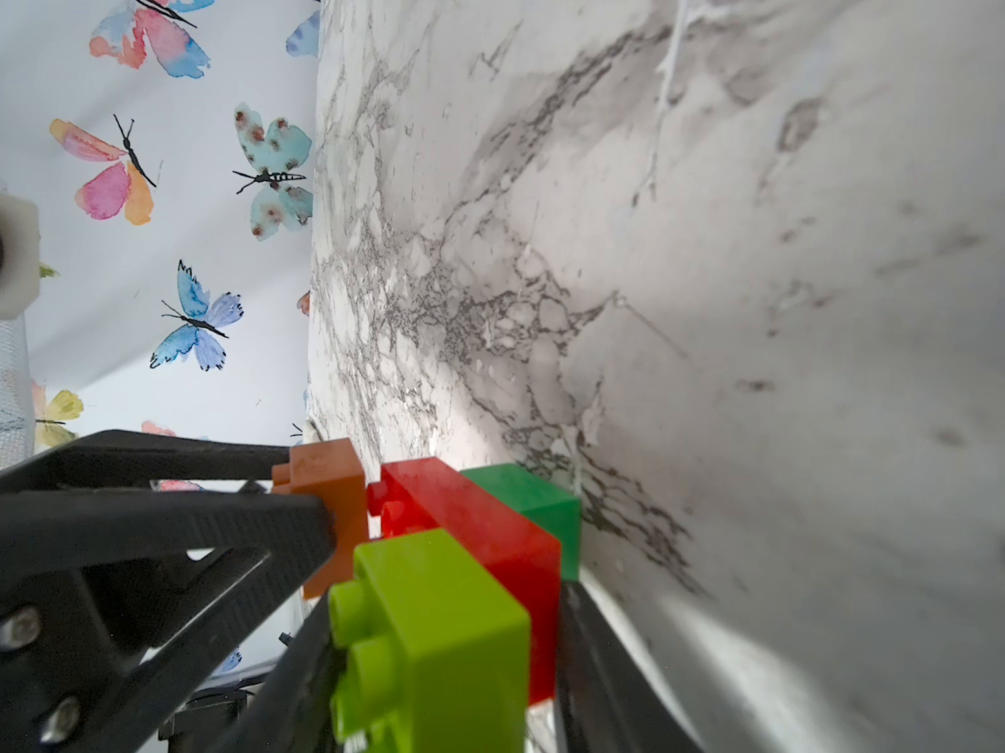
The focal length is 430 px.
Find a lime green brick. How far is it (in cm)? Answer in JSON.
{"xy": [424, 629], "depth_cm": 6.2}
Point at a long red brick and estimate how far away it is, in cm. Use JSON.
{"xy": [480, 536], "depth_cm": 9.0}
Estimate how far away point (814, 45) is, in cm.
6.4
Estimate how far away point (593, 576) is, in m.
0.106
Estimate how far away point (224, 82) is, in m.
0.545
